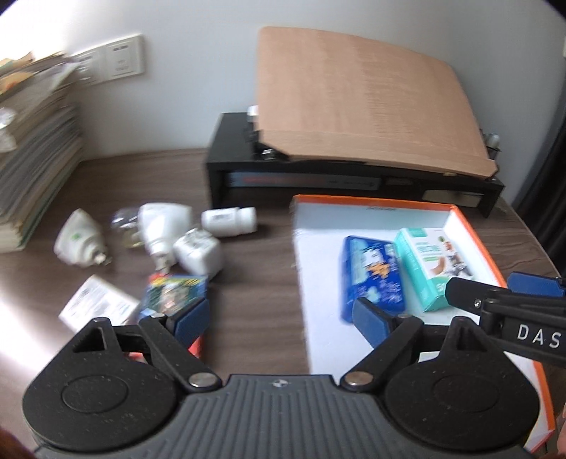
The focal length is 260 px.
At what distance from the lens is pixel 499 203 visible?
423mm

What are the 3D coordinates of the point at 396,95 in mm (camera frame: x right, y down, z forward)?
(170, -218, 323)

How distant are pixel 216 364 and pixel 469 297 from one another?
0.630 feet

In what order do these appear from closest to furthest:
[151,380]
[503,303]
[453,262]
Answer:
[151,380], [503,303], [453,262]

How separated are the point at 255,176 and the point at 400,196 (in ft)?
0.753

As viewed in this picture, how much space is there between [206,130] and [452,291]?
1.546 ft

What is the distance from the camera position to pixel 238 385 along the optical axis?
0.191ft

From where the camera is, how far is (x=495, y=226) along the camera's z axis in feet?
1.195

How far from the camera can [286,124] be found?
0.294 metres

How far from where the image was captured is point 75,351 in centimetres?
6.2

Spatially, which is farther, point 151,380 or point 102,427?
point 151,380

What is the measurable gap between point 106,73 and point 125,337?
50.6cm

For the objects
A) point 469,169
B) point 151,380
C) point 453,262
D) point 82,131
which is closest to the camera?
point 151,380

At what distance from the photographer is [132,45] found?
31.0 cm

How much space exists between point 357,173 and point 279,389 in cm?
29.3

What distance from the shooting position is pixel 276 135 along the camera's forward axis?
27.5cm

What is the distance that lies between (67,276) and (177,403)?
0.301 meters

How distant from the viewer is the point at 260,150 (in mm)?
286

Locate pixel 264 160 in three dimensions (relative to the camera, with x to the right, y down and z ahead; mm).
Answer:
(-21, -90, 286)

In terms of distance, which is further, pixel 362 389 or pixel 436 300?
pixel 436 300

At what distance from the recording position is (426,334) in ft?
0.286

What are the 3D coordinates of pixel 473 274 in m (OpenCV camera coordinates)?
(0.236, 0.040, 0.263)
